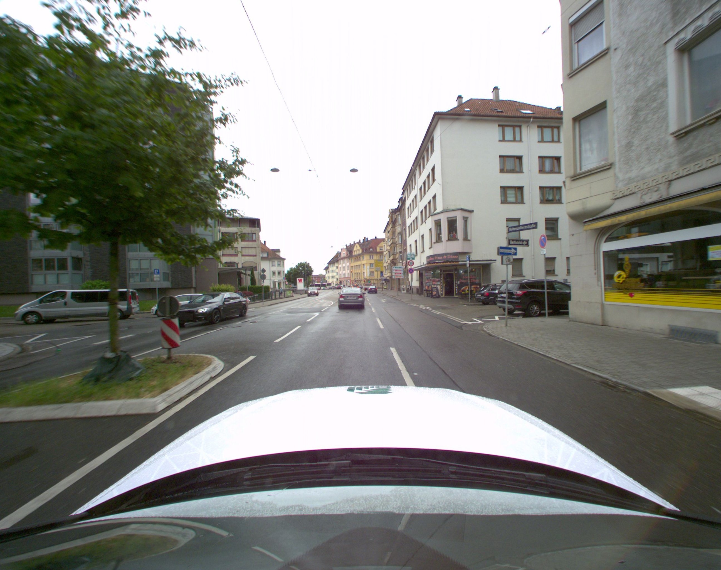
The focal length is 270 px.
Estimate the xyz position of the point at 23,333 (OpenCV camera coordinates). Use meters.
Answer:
(-14.48, 2.11, 11.42)

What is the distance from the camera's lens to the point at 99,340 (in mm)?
9233

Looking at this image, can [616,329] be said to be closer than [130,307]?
Yes

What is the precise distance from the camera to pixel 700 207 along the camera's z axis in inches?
229

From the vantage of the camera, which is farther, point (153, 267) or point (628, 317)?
point (153, 267)

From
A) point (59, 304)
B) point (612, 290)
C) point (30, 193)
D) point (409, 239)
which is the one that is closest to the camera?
point (30, 193)

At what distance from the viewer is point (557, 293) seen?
12.0 meters

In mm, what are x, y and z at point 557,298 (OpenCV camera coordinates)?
(8643, 682, 12159)

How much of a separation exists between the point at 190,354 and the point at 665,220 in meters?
14.9

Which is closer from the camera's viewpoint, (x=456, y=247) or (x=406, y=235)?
(x=456, y=247)

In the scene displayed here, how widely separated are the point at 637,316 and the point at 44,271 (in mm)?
35205

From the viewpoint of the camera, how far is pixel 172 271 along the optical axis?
25128mm

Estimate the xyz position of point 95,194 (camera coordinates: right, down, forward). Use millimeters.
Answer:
(-3619, -1178, 3620)

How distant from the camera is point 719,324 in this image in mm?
5544

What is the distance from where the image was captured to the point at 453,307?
57.2ft

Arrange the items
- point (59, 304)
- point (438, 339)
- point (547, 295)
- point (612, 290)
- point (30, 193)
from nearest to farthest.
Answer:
point (30, 193) → point (438, 339) → point (612, 290) → point (547, 295) → point (59, 304)

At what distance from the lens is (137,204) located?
412cm

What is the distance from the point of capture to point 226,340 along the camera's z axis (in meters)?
7.83

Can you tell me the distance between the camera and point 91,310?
16409 mm

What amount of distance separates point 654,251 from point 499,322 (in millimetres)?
5925

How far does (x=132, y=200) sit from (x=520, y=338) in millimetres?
8957

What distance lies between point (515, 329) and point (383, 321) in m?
4.80

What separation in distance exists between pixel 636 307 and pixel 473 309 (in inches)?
334
